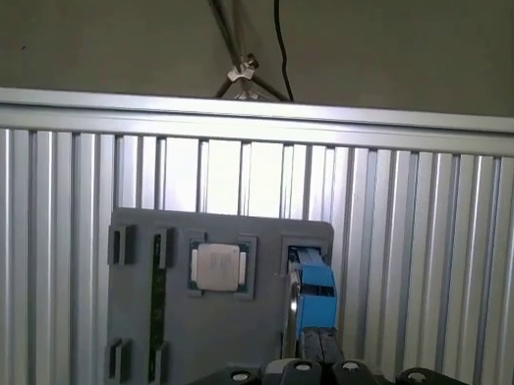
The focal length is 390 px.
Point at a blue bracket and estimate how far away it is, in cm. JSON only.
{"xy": [317, 300], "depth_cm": 21.4}
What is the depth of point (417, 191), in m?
0.37
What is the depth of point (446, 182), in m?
0.37
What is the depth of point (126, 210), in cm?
35.7
